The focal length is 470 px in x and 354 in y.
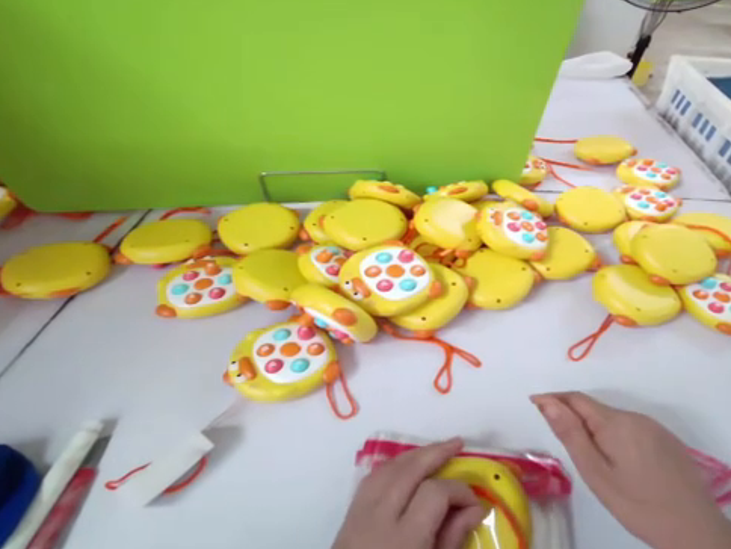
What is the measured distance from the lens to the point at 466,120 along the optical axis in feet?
1.570

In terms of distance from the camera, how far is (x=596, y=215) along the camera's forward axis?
0.560m

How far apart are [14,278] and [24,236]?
128 mm

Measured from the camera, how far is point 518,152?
525mm

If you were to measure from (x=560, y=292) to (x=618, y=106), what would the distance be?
2.133 feet

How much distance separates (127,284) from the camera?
1.790 ft

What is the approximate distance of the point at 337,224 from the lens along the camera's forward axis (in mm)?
521

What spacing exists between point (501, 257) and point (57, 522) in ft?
1.391

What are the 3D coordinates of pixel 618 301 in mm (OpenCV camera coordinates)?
(253, 37, 460)

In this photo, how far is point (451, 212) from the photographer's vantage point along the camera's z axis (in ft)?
1.696

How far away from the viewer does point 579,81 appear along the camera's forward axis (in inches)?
35.93

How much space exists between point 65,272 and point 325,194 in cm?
27.8

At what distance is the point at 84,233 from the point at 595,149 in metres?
0.710

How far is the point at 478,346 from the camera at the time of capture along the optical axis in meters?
0.472

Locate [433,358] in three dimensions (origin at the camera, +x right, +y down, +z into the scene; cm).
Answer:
(6.6, 10.0, 46.8)

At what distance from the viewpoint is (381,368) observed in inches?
18.38

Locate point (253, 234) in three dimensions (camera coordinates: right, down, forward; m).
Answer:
(-0.121, -0.063, 0.553)

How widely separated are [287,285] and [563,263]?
0.953 feet
